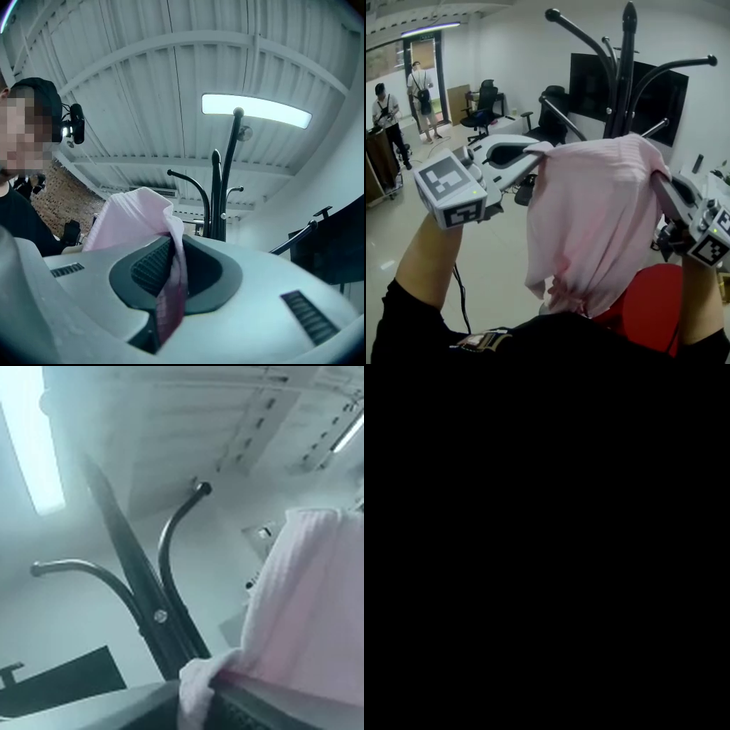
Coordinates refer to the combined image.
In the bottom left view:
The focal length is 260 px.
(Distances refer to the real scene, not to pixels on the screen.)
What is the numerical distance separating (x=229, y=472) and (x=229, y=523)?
70.8cm

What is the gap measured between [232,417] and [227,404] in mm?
195

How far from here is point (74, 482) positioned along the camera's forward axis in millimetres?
1902

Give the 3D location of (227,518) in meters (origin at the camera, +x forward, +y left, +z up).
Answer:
(2.556, -0.447, 0.293)

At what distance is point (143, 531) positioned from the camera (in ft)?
7.952

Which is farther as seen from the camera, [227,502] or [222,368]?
[227,502]

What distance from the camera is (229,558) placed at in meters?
2.466

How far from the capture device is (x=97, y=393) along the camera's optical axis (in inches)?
54.42

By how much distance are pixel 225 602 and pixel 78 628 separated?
4.039ft

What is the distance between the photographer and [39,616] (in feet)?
6.058

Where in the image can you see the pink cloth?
(336,627)

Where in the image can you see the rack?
(132, 574)

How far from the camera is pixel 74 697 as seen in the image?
1306 millimetres

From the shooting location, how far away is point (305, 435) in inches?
111.98

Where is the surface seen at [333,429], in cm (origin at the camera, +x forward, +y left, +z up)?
(294.4, -193.1, 151.0)

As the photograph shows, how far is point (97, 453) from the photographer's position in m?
1.789

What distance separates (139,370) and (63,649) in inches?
73.81

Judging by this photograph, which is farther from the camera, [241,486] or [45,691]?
[241,486]

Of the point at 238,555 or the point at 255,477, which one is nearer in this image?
the point at 238,555
